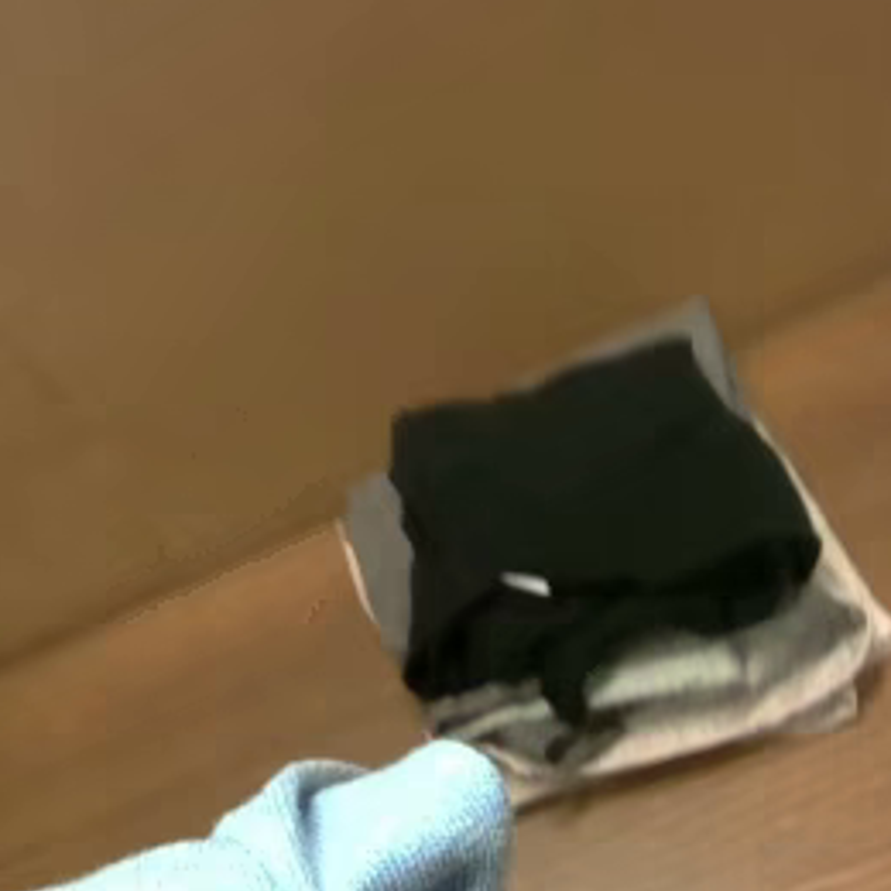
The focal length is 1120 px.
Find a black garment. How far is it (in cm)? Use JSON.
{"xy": [594, 481], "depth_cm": 61.5}
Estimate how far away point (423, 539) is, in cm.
63.7
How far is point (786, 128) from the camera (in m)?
0.713
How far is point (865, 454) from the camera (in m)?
0.725
